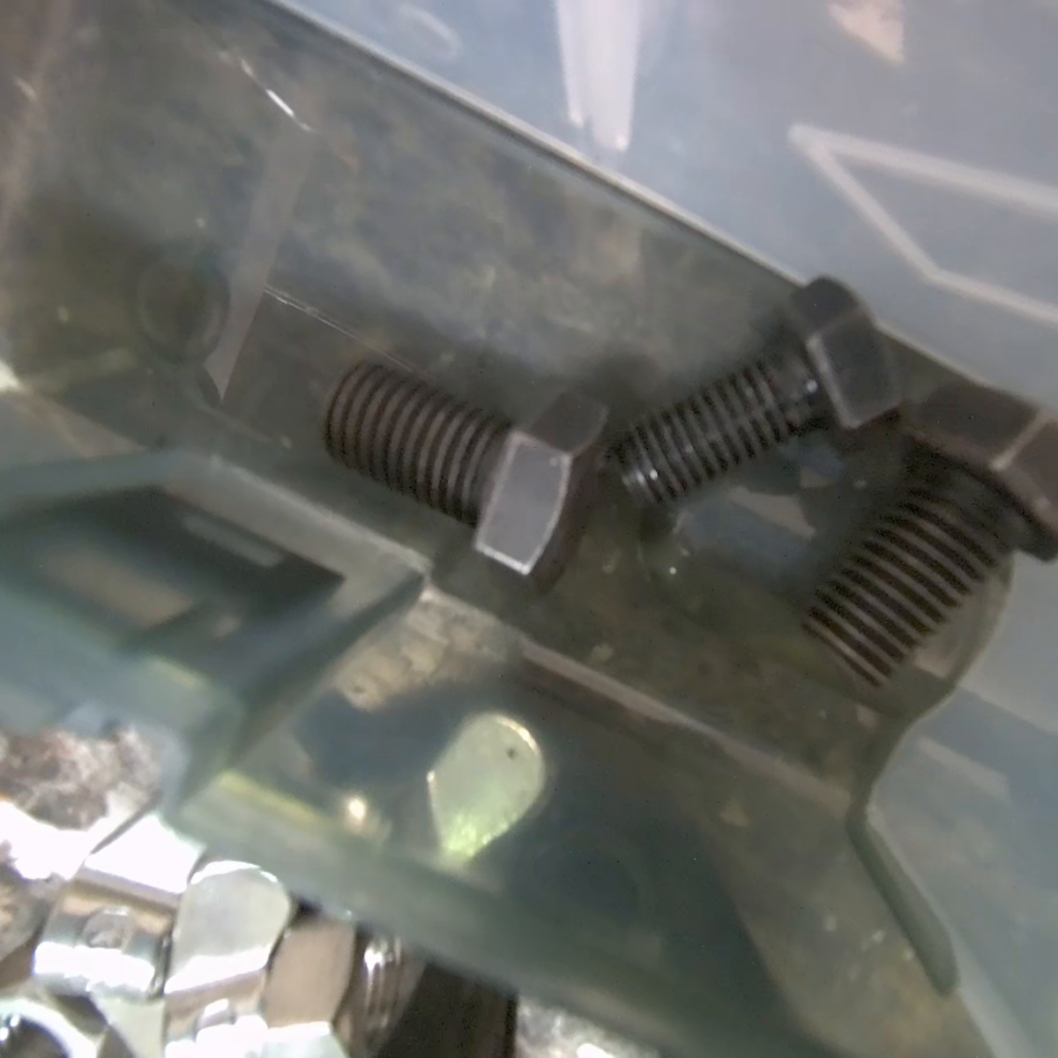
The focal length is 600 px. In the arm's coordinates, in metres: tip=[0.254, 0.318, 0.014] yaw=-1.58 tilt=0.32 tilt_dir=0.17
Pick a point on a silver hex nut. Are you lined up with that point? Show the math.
Silver hex nut: pixel (539, 497)
Going straight down, the gripper lands at: (582, 854)
Gap right in the image ≈ -0.003 m
Gap up in the image ≈ 0.057 m
Image right, in the arm's axes = (cos(yaw), sin(yaw)) = (cos(-1.58), sin(-1.58)) = (-0.009, -1.000)
Image up, in the arm's axes = (-sin(yaw), cos(yaw)) = (1.000, -0.009)
Move = gap right · image right + gap up · image up = -0.003 · (-0.009, -1.000) + 0.057 · (1.000, -0.009) = (0.057, 0.002) m
Goal = tip + move = (0.254, 0.318) + (0.057, 0.002) = (0.311, 0.320) m
Distance to move = √(0.057² + 0.002²) = 0.057 m
Lined up (within 0.02 m)? 0.057 ≥ 0.02, so no
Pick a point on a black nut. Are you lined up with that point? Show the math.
Black nut: pixel (832, 324)
Going straight down, the gripper lands at: (582, 854)
Gap right in the image ≈ 0.028 m
Gap up in the image ≈ 0.074 m
Image right, in the arm's axes = (cos(yaw), sin(yaw)) = (cos(-1.58), sin(-1.58)) = (-0.009, -1.000)
Image up, in the arm's axes = (-sin(yaw), cos(yaw)) = (1.000, -0.009)
Move = gap right · image right + gap up · image up = 0.028 · (-0.009, -1.000) + 0.074 · (1.000, -0.009) = (0.074, -0.029) m
Goal = tip + move = (0.254, 0.318) + (0.074, -0.029) = (0.328, 0.289) m
Distance to move = √(0.074² + (-0.029)²) = 0.079 m
Lined up (within 0.02 m)? 0.079 ≥ 0.02, so no
